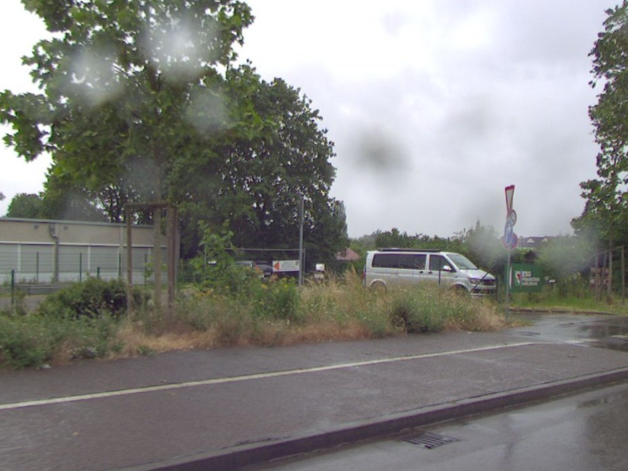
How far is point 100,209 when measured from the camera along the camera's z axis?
58563 millimetres

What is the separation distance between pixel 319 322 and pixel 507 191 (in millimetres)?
7136

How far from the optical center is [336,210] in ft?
162

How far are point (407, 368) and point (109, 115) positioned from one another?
5.33 m

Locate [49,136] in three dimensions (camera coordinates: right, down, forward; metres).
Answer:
(-4.17, -1.51, 10.21)

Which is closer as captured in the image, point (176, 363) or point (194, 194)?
point (176, 363)

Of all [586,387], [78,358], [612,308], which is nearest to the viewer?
[78,358]

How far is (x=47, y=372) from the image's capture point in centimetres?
715

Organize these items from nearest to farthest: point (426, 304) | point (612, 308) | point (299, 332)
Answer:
point (299, 332) → point (426, 304) → point (612, 308)

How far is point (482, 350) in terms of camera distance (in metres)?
10.6

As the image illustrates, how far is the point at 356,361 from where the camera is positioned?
29.1ft

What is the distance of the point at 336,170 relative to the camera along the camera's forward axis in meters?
54.8

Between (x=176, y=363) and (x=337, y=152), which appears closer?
(x=176, y=363)

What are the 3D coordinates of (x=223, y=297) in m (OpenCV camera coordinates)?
(-1.54, 1.00, 11.08)

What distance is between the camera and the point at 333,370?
8.28 meters

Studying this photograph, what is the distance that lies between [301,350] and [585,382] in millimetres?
3795

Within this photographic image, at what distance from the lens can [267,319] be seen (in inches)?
431

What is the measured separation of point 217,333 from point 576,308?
599 inches

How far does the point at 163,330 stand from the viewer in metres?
10.1

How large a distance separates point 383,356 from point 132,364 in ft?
11.7

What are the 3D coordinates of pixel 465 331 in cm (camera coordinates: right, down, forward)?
(290, 178, 1301)

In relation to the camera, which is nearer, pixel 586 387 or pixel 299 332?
pixel 586 387

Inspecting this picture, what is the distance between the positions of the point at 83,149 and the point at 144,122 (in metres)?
1.38
